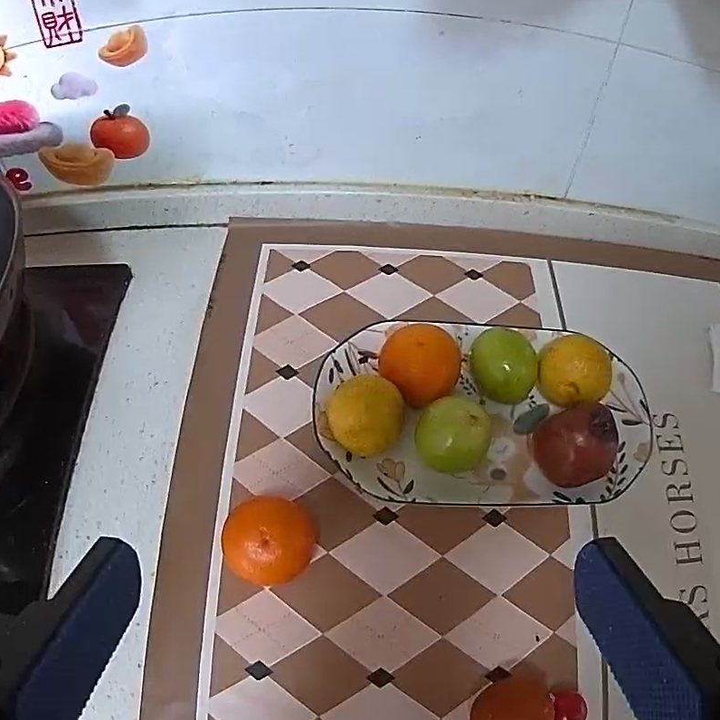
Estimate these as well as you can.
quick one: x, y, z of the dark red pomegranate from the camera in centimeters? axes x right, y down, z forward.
(15.5, 4.4, 36.3)

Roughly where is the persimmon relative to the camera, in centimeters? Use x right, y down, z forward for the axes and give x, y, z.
(9.7, 20.5, 28.9)

